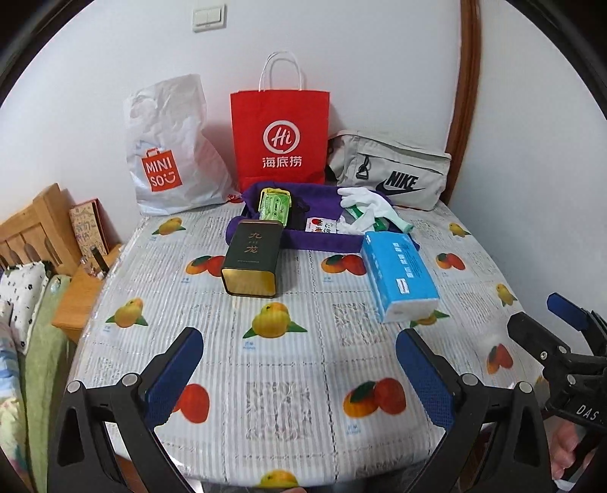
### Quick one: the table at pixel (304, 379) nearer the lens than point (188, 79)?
Yes

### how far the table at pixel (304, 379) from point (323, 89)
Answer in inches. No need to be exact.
27 in

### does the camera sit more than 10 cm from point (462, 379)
No

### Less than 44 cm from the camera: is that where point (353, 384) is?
Yes

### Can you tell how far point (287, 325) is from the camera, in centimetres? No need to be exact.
32 cm

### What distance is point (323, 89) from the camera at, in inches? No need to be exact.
20 in

